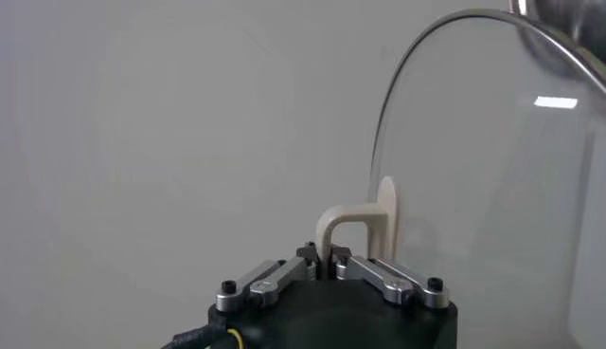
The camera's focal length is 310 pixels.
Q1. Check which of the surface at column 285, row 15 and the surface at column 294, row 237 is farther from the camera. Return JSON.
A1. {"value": "surface at column 294, row 237"}

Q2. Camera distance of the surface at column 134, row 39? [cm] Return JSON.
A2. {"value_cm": 59.1}

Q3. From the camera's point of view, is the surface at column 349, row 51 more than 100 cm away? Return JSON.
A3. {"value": false}

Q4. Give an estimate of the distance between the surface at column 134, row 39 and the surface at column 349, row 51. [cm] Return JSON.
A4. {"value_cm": 41.1}

